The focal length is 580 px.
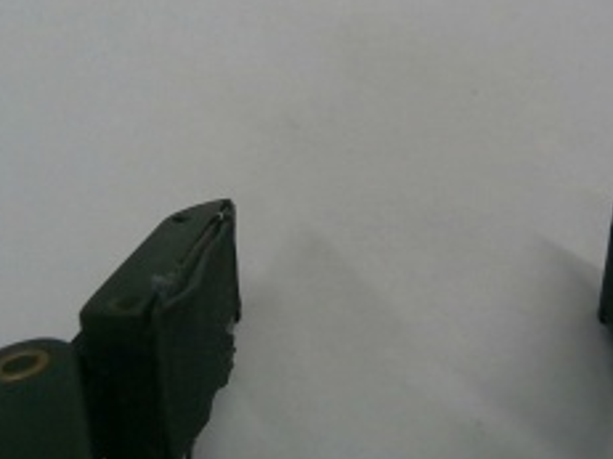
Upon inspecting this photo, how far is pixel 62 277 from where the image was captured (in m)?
0.116

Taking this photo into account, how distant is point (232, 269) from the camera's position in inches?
3.59

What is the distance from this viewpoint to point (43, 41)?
0.479ft

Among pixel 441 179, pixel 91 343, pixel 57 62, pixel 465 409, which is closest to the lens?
pixel 91 343

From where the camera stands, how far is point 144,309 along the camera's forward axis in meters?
0.063

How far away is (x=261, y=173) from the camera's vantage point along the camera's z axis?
12.2 centimetres

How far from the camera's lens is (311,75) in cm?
13.2

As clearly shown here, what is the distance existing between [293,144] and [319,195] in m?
0.014

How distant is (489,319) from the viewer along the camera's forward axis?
10.2 cm

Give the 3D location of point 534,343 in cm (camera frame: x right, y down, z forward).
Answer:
(4.1, 2.0, 9.9)

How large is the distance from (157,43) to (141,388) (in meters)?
0.100

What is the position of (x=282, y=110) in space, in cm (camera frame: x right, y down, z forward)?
(-0.5, -2.7, 12.8)

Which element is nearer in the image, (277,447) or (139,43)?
(277,447)

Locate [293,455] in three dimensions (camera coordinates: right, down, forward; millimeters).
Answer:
(-2, 37, 96)

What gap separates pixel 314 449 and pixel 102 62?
0.331 feet

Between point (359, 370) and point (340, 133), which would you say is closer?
point (359, 370)

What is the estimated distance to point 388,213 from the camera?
11.4 cm

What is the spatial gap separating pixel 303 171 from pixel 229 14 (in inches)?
2.01

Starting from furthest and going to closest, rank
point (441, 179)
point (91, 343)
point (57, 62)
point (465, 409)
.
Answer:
point (57, 62), point (441, 179), point (465, 409), point (91, 343)

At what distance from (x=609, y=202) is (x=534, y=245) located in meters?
0.019

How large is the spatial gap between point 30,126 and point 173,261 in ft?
0.265

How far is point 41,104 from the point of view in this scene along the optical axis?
137mm

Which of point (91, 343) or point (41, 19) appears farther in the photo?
point (41, 19)
